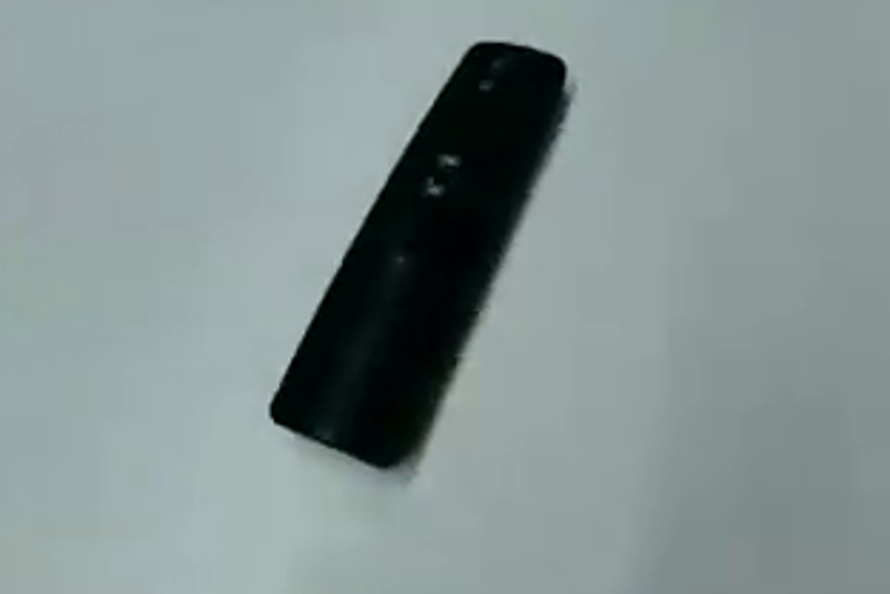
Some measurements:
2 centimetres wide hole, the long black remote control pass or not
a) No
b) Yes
a)

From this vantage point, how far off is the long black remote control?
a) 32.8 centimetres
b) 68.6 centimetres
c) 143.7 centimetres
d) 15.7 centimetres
d)

